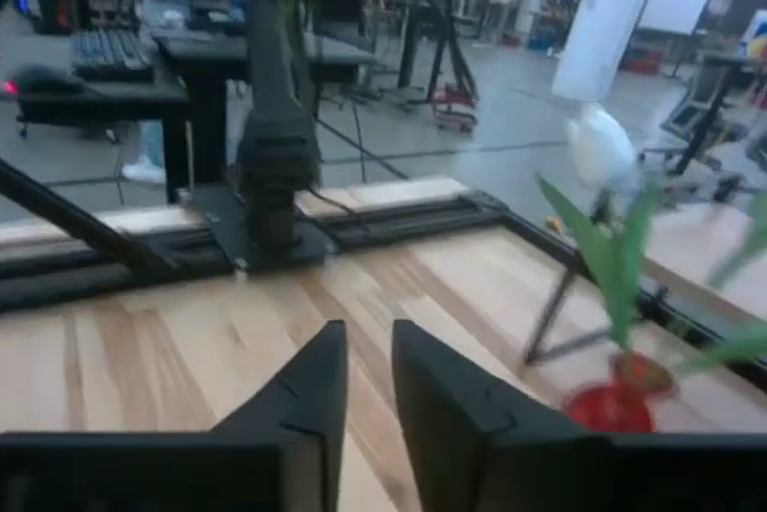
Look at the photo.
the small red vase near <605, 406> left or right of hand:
Right.
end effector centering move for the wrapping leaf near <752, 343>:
21.2 cm to the right / 7.0 cm down.
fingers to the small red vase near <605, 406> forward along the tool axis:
14.6 cm.
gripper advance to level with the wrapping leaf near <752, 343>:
11.3 cm.
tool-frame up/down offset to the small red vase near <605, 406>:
13.5 cm down.
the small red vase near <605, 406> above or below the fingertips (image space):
Below.
